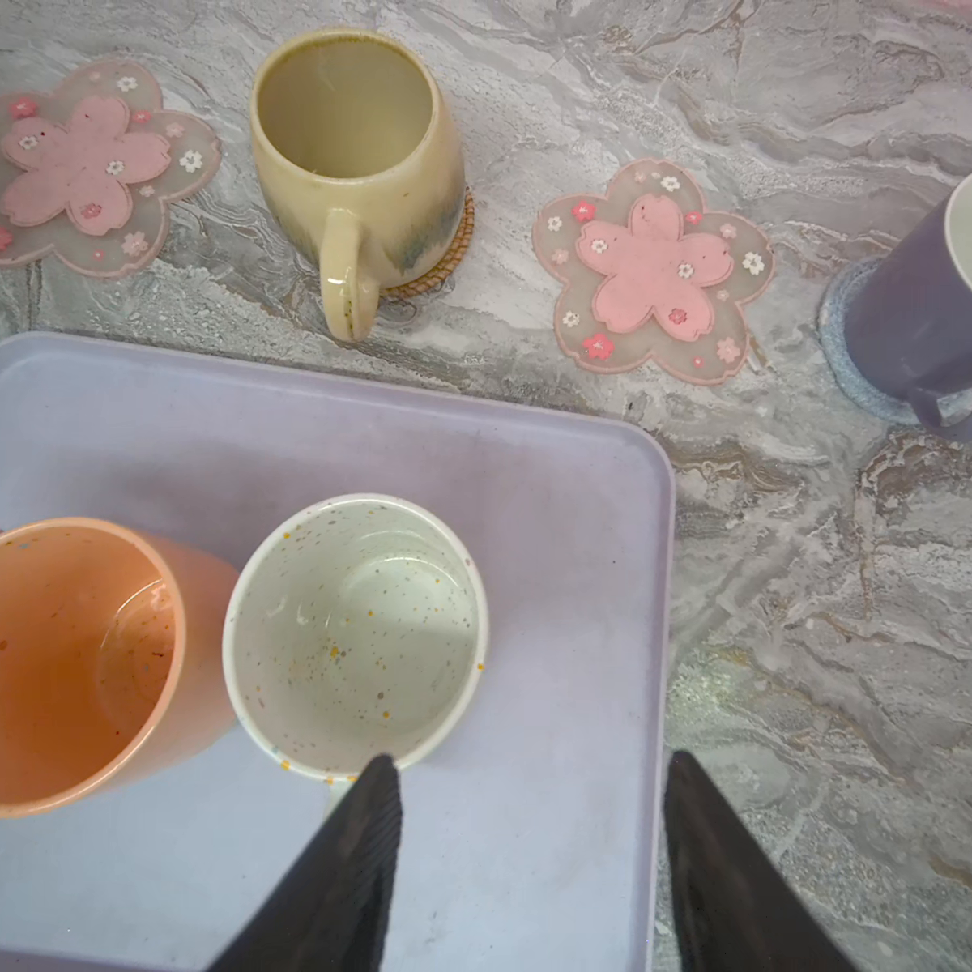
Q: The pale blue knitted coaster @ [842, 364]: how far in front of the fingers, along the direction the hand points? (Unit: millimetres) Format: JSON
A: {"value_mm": 265}
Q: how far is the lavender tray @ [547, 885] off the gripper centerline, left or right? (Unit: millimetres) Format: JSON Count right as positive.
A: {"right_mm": 9}
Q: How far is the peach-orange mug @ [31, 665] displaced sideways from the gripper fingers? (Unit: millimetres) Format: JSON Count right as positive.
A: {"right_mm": -201}
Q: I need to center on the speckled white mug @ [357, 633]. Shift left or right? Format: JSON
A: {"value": "left"}
